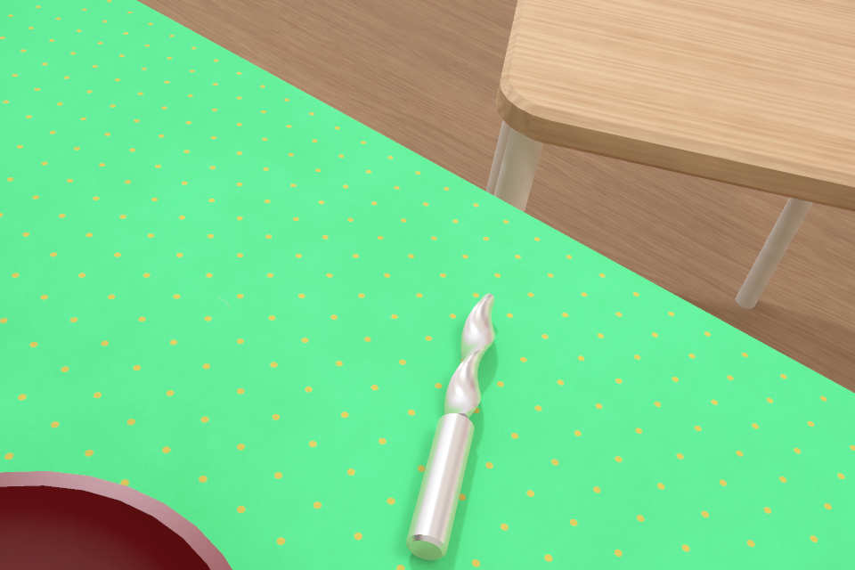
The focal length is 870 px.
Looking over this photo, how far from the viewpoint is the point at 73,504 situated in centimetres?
15.4

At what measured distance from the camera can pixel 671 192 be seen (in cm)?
141.2

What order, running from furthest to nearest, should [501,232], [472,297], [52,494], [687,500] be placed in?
[501,232], [472,297], [687,500], [52,494]

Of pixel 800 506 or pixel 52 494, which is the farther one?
pixel 800 506

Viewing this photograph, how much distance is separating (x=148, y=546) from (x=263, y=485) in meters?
0.034

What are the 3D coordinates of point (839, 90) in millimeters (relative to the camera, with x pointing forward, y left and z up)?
(740, -349, 165)

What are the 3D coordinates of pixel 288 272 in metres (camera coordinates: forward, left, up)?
(0.233, 0.037, 0.003)

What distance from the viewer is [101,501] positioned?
0.502 feet

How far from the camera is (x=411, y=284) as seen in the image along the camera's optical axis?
0.236 meters

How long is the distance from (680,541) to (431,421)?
6.1 cm

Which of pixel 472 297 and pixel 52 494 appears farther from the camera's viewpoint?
pixel 472 297

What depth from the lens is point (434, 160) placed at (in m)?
1.381

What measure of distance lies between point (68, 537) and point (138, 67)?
18.5 centimetres

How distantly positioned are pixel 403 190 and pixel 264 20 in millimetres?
1472

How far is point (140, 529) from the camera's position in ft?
0.503

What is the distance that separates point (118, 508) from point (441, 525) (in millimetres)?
62

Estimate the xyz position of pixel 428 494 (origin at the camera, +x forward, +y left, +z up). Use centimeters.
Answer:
(18.0, 0.0, -4.3)

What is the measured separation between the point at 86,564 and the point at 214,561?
0.088 ft

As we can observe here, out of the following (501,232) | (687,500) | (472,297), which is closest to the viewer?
(687,500)

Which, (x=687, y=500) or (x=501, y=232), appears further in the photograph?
(x=501, y=232)

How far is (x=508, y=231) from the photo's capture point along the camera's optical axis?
0.259 meters

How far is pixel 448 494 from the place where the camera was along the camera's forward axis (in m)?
0.180

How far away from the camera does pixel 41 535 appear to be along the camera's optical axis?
0.155 meters
